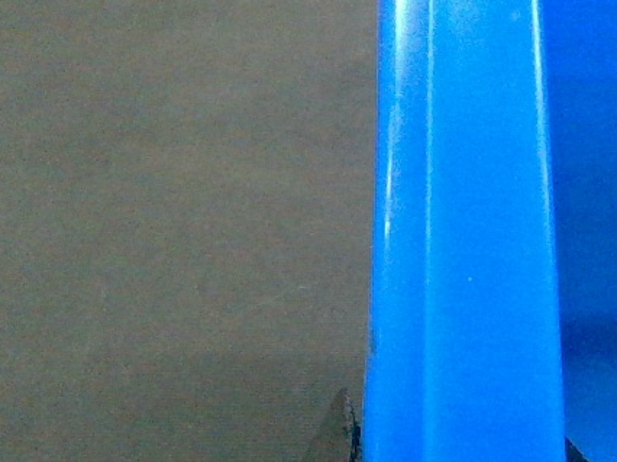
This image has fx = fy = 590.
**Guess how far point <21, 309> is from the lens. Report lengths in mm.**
433 millimeters

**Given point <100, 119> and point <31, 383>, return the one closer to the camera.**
point <31, 383>

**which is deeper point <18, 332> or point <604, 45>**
point <18, 332>

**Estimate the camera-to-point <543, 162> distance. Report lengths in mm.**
68 millimeters

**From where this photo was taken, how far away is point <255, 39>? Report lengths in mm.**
709 millimeters

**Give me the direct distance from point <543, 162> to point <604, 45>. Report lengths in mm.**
232 millimeters

